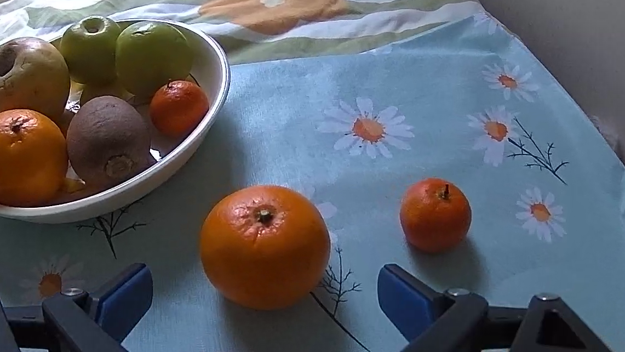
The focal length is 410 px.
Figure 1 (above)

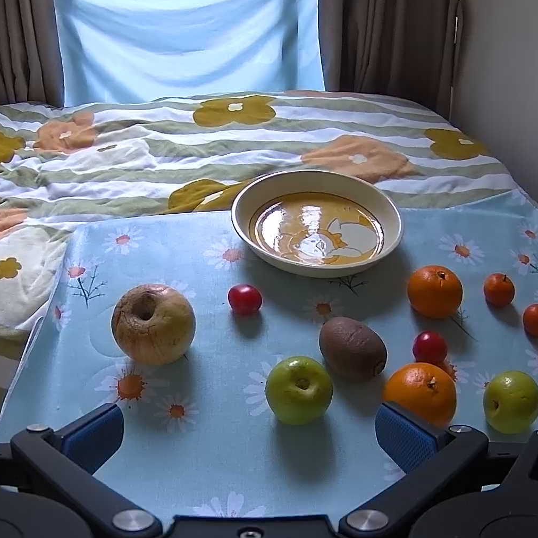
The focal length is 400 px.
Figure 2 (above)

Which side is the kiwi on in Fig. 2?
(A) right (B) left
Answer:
A
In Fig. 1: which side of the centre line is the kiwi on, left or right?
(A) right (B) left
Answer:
B
